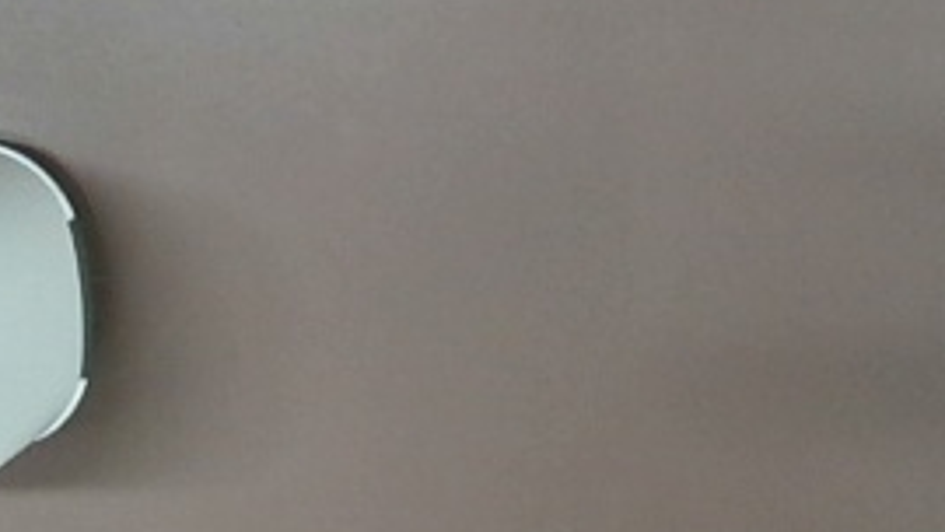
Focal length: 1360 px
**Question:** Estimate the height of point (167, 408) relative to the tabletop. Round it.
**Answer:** Approximately 0 cm.

